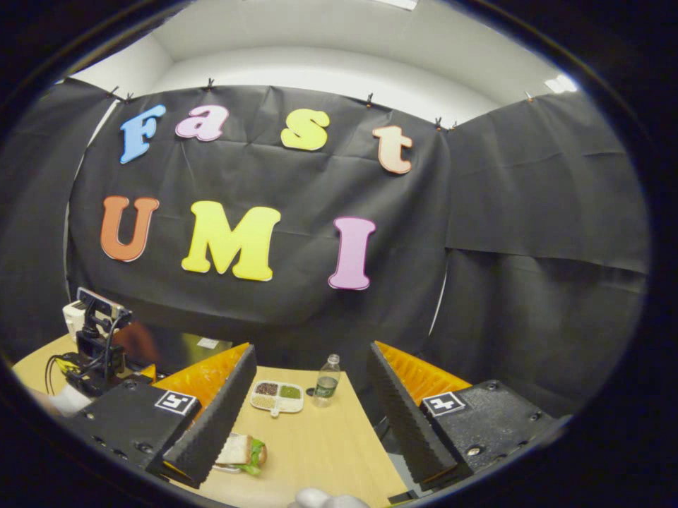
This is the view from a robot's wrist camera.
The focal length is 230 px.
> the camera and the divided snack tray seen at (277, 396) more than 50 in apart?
No.
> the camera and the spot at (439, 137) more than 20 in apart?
Yes.
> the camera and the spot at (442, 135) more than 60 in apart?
No.
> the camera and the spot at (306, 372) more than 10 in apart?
Yes.
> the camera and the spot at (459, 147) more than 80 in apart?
No.
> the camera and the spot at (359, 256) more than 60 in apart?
No.
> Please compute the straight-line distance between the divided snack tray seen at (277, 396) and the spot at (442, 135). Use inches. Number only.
57.5
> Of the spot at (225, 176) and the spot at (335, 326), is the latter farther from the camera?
Yes.
